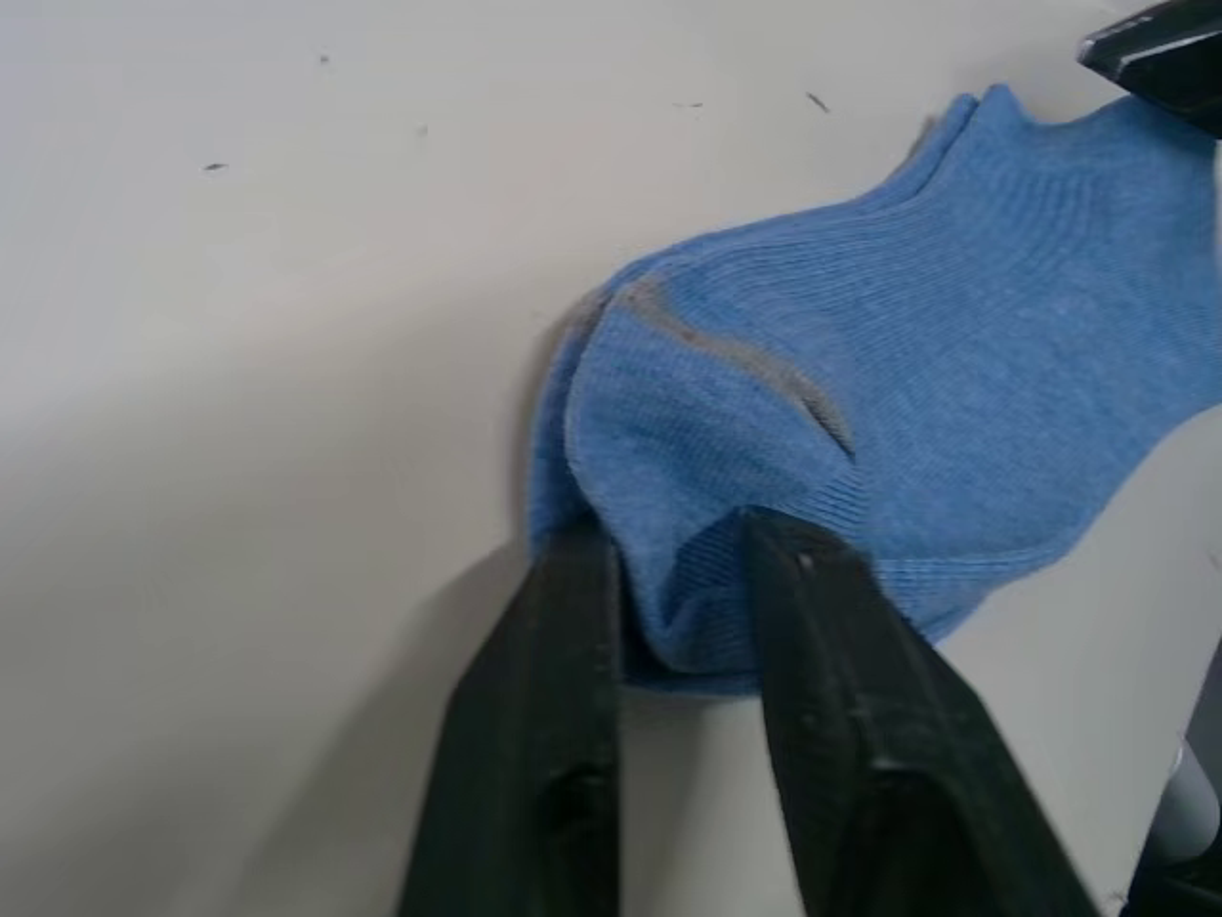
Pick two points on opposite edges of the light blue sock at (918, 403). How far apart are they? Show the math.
Physical size ~ 6.9 cm
Endpoints: (826, 224), (1009, 579)
Size in pixels = sqrt((1009 - 826)**2 + (579 - 224)**2) = 399 px
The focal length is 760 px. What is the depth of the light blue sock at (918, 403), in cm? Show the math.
Distance = focal length * physical size / size in pixels = 760 * 6.9 / 399 = 13.1 cm
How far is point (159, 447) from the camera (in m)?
0.086
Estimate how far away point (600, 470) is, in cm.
9.5
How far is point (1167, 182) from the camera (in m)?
0.187
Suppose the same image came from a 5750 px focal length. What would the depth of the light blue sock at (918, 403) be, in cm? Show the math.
Distance = focal length * physical size / size in pixels = 5750 * 6.9 / 399 = 99.4 cm
